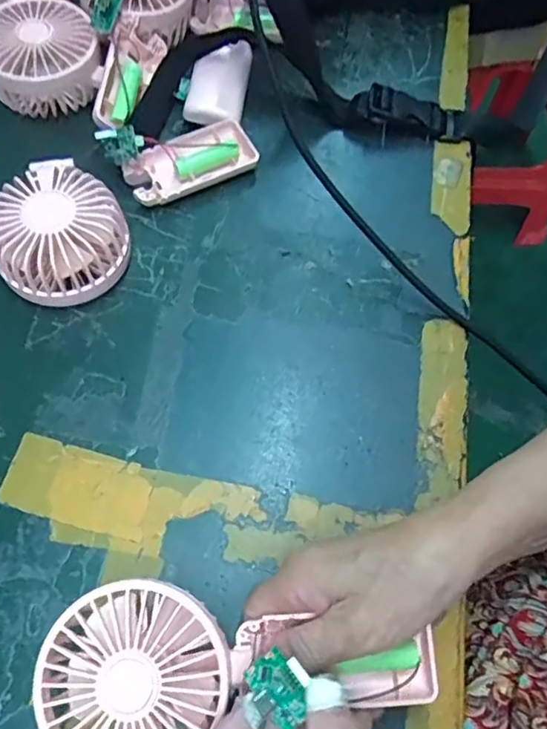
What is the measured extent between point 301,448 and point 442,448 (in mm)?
86

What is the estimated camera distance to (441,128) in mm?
463

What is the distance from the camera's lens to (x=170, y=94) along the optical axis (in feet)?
1.538

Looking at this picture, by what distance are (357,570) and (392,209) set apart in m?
0.280

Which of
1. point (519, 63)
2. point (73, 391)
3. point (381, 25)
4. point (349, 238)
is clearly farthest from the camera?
point (519, 63)

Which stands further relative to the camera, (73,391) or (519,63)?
(519,63)

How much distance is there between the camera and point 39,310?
1.253ft

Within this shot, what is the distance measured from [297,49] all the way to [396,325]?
0.218 m

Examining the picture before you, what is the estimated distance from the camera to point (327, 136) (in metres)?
0.470

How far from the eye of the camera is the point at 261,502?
333mm

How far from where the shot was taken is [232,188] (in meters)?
0.440

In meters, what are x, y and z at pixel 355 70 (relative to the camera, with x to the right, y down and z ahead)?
(0.068, -0.244, 0.502)

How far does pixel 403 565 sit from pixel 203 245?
0.856 ft

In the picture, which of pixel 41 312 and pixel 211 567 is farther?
pixel 41 312

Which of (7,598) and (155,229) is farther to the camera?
(155,229)

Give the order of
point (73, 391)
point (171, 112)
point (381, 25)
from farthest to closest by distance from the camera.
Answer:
point (381, 25), point (171, 112), point (73, 391)

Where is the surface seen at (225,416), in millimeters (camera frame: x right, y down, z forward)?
(-30, 33, 358)

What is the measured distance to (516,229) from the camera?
1409 mm

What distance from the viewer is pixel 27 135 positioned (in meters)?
0.454

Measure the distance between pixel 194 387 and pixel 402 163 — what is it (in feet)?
0.800

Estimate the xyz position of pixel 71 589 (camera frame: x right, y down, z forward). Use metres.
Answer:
(-0.110, 0.123, 0.305)

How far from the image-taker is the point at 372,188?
17.52 inches

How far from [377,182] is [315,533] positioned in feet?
0.882
